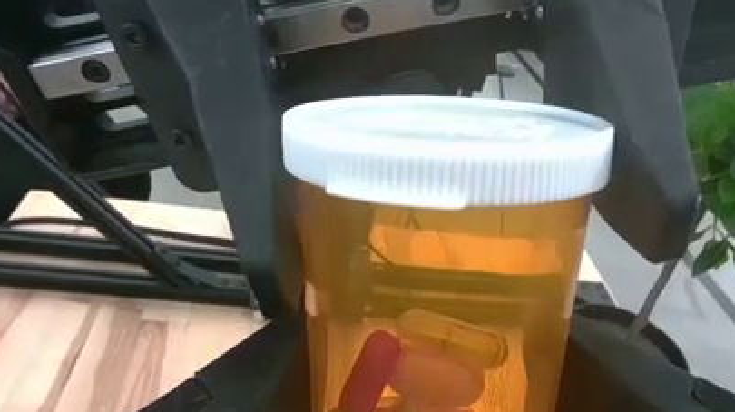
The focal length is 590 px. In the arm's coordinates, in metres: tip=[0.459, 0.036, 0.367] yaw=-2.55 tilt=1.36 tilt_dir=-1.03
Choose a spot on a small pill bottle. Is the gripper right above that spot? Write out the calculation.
Small pill bottle: at (449, 182)
Spot straight below the gripper: (424, 326)
Error right in the picture ~ -0.010 m, ignoring height (the point only appears right of the landing spot because of the viewpoint)
Error up in the picture ~ -0.024 m, ignoring height (the point only appears above the landing spot because of the viewpoint)
Picture right, in the arm's axes = (cos(yaw), sin(yaw)) = (cos(-2.55), sin(-2.55)) = (-0.830, -0.558)
Picture up, in the arm's axes = (-sin(yaw), cos(yaw)) = (0.558, -0.830)
Move = error right * picture right + error up * picture up = -0.010 * (-0.830, -0.558) + (-0.024) * (0.558, -0.830) = (-0.005, 0.026) m
Goal = tip + move = (0.459, 0.036) + (-0.005, 0.026) = (0.454, 0.062) m
Distance to move = sqrt((-0.005)**2 + 0.026**2) = 0.026 m
Lined up (within 0.02 m)? 0.026 >= 0.02, so no
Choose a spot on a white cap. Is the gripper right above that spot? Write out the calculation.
White cap: at (421, 151)
Spot straight below the gripper: (424, 326)
Error right in the picture ~ -0.014 m
Error up in the picture ~ -0.022 m, ignoring height (the point only appears above the landing spot because of the viewpoint)
Picture right, in the arm's axes = (cos(yaw), sin(yaw)) = (cos(-2.55), sin(-2.55)) = (-0.830, -0.558)
Picture up, in the arm's axes = (-sin(yaw), cos(yaw)) = (0.558, -0.830)
Move = error right * picture right + error up * picture up = -0.014 * (-0.830, -0.558) + (-0.022) * (0.558, -0.830) = (-0.001, 0.026) m
Goal = tip + move = (0.459, 0.036) + (-0.001, 0.026) = (0.458, 0.062) m
Distance to move = sqrt((-0.001)**2 + 0.026**2) = 0.026 m
Lined up (within 0.02 m)? 0.026 >= 0.02, so no
